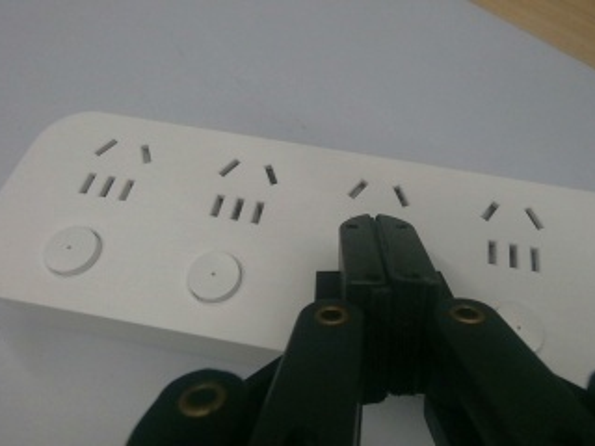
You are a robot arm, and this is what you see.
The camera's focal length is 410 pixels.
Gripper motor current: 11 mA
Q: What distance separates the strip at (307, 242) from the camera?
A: around 118 mm
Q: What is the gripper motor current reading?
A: 11 mA
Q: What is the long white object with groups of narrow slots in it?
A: It is a power strip.
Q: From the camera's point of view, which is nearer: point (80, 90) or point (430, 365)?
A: point (430, 365)
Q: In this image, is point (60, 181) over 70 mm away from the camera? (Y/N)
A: Y
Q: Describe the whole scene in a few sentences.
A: A white power strip with several sockets and round buttons lies on a pale grey surface. A black gripper with brass-coloured joints reaches in from the bottom of the view, with its jaws close together over the strip. A bit of light wood-coloured surface shows in the top right corner.
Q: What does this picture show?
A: It shows a black robot gripper held over a white power strip on a pale grey surface.
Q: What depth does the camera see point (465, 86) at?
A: around 189 mm
